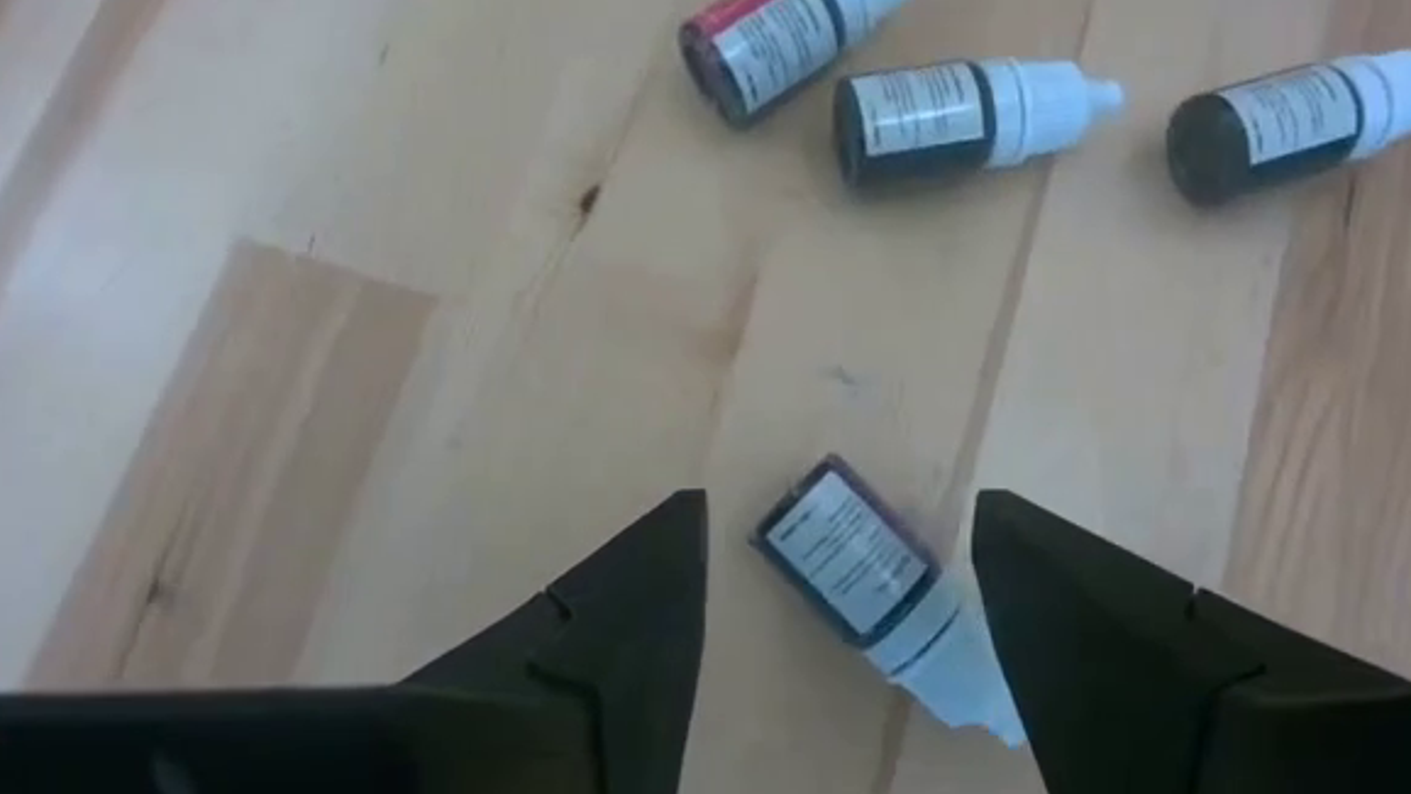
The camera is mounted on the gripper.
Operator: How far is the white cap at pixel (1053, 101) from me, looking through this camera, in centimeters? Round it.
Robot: 13
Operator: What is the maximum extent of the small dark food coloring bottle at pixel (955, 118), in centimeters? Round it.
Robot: 5
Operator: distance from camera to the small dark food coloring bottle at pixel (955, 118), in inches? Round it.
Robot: 5
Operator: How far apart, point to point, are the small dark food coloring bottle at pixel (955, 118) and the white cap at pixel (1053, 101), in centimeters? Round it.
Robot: 2
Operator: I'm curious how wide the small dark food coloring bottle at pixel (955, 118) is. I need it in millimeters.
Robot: 17
